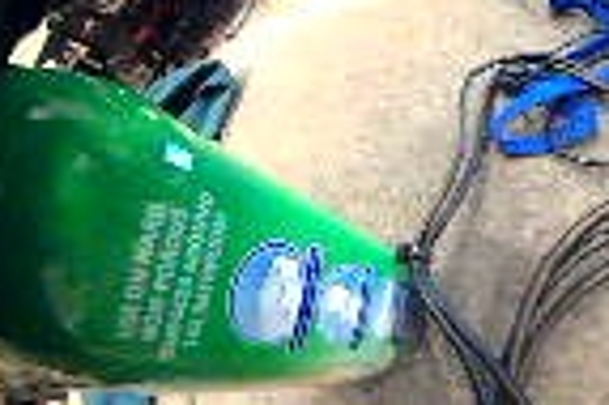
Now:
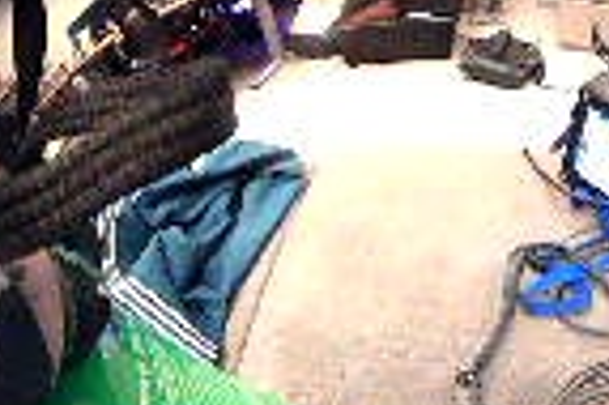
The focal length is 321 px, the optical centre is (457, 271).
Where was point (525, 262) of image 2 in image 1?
[496, 88]
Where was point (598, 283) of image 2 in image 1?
[605, 96]
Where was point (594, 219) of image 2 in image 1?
[586, 25]
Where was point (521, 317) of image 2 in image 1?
[497, 164]
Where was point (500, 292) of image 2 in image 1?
[463, 135]
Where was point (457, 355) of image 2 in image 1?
[406, 229]
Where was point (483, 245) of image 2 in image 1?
[440, 86]
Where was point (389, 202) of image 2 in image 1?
[323, 73]
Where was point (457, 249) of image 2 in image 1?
[403, 97]
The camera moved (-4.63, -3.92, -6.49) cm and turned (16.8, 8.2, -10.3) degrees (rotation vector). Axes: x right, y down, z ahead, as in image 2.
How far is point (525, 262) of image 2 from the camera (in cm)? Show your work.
In image 1: (496, 88)
Lens distortion: too large to triangulate
Depth by eye ≈ 25.3 cm
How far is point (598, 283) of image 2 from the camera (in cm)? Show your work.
In image 1: (605, 96)
Lens distortion: too large to triangulate
Depth by eye ≈ 24.2 cm
